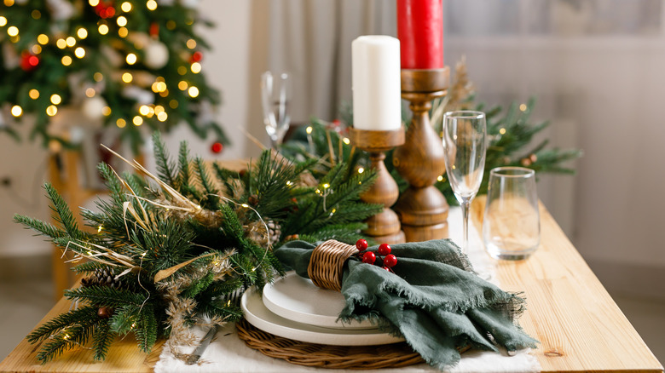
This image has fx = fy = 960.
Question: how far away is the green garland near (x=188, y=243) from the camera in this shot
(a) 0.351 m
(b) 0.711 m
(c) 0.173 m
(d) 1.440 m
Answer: (d)

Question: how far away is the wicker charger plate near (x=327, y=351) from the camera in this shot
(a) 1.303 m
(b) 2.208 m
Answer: (a)

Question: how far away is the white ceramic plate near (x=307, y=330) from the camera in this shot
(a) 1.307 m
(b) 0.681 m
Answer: (a)

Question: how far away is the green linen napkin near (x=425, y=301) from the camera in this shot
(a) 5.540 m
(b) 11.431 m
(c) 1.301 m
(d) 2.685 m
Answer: (c)

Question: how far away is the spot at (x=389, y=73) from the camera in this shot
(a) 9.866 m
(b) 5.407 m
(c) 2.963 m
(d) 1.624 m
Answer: (d)

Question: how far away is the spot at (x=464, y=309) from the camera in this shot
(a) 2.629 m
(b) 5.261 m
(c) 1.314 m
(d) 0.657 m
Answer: (c)

